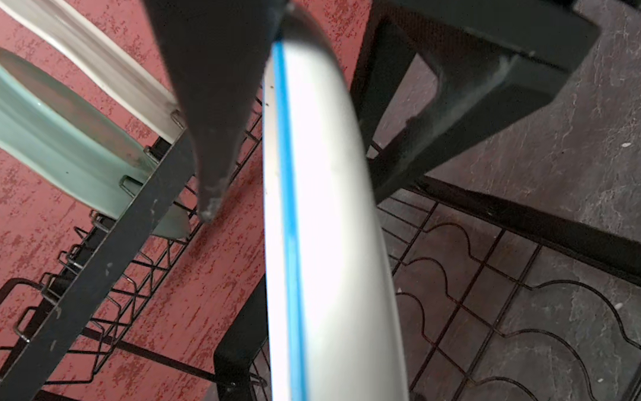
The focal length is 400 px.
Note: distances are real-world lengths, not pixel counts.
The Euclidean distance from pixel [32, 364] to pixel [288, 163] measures 9 inches.
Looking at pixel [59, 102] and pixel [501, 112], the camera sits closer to pixel [501, 112].
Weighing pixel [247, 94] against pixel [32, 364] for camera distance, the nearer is pixel [247, 94].
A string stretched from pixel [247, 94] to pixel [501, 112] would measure 2 inches.
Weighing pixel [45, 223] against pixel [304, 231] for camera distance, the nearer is pixel [304, 231].
